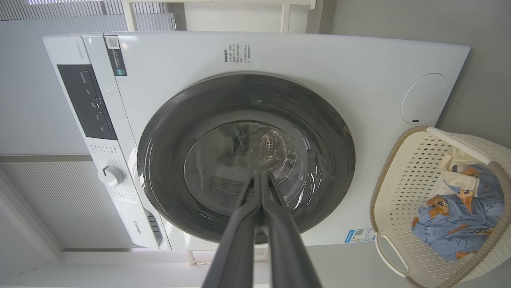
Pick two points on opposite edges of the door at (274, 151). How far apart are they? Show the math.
Actual span ≈ 43.6 cm
Edge pixels: (137, 167), (353, 143)
Span in the image = sqrt((353 - 137)^2 + (167 - 143)^2) = 217 px
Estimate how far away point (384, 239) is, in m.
0.45
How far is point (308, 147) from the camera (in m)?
0.42
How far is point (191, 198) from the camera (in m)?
0.50
